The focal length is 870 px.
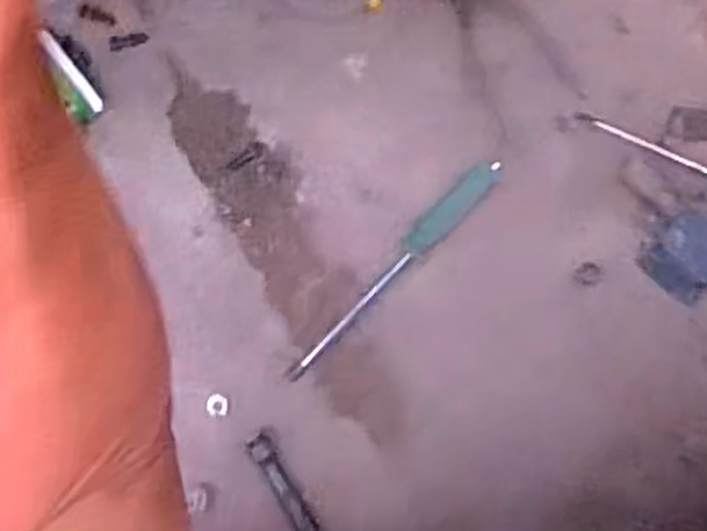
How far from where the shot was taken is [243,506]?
0.751 m

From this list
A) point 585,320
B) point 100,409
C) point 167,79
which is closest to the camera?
point 100,409

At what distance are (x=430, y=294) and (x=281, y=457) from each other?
193 millimetres

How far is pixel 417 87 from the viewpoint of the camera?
0.766m

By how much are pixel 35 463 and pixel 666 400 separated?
57.0 centimetres

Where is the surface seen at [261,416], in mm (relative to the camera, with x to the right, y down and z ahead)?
(-81, 133, 763)

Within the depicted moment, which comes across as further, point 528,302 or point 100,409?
point 528,302

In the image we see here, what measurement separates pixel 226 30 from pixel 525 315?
0.371 m

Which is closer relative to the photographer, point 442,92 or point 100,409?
point 100,409

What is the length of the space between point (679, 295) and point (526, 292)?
0.413 feet

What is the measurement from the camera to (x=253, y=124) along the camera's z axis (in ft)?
2.587

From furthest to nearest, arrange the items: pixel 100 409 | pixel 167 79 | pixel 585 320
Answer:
pixel 167 79, pixel 585 320, pixel 100 409

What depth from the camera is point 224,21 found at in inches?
31.37

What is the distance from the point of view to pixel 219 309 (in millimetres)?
776

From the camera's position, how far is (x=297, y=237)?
776 mm

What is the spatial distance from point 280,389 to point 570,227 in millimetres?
286

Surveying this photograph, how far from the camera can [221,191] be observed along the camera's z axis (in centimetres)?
78.8

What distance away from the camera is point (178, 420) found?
2.534ft

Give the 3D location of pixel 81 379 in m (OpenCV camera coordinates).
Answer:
(-0.095, 0.040, 0.302)

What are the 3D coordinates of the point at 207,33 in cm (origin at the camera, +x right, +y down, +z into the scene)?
(-13.4, -21.3, 80.0)

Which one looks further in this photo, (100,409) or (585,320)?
(585,320)

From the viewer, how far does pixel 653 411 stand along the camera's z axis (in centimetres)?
73.5

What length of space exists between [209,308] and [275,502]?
0.180 m
